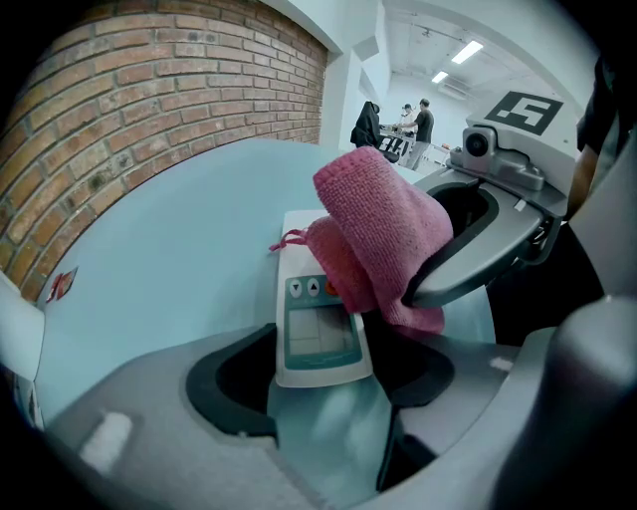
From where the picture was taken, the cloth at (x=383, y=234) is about 2.2 inches away.
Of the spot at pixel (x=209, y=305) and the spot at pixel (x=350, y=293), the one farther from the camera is the spot at pixel (x=209, y=305).
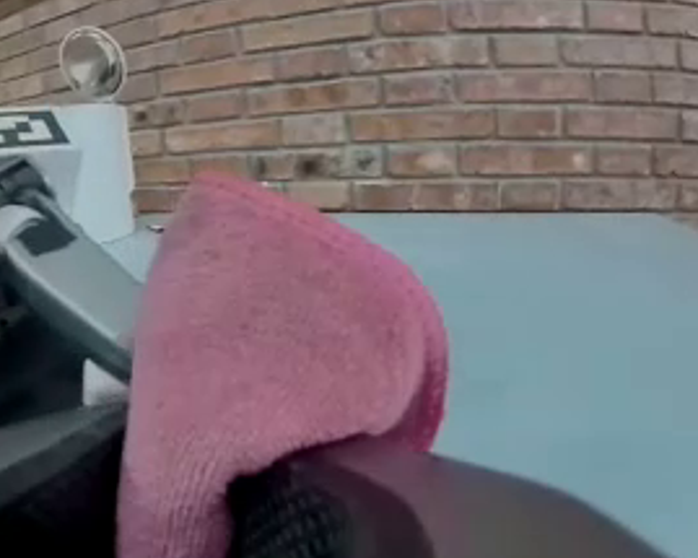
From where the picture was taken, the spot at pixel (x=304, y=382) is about 3.5 inches away.
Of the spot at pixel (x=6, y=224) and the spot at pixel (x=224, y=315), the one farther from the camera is the spot at pixel (x=6, y=224).
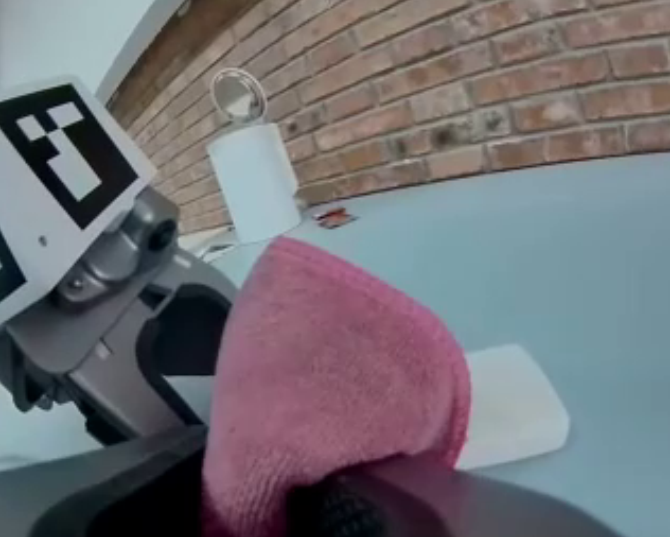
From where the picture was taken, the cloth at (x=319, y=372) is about 3.4 inches away.
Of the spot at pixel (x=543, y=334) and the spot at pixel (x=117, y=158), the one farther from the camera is the spot at pixel (x=543, y=334).
